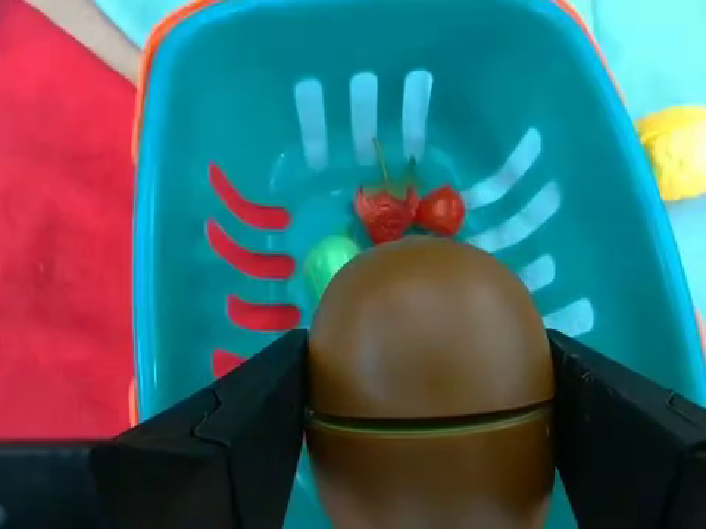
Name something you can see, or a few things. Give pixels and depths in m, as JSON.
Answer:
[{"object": "round brown toy fruit", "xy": [425, 373], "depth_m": 0.078}]

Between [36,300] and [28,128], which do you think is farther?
[28,128]

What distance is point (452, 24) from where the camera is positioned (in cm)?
19.5

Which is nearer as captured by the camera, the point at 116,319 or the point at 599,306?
the point at 599,306

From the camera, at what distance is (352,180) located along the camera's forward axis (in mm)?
252

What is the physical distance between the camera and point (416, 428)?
3.05 inches

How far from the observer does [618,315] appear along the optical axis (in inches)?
6.51

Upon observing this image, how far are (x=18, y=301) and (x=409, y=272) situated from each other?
0.216 metres

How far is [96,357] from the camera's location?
0.723 ft

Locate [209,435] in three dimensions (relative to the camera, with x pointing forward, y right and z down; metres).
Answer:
(0.060, -0.018, 0.021)

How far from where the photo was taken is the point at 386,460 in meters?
0.077

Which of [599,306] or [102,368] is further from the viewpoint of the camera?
[102,368]

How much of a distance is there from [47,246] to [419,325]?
0.728ft

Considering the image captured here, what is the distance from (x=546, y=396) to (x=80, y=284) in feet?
0.721

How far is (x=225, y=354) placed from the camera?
182mm

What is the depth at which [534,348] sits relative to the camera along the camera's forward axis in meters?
0.083

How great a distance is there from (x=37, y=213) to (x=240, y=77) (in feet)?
0.419

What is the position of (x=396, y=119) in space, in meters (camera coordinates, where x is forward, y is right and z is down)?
(0.247, 0.023, -0.075)
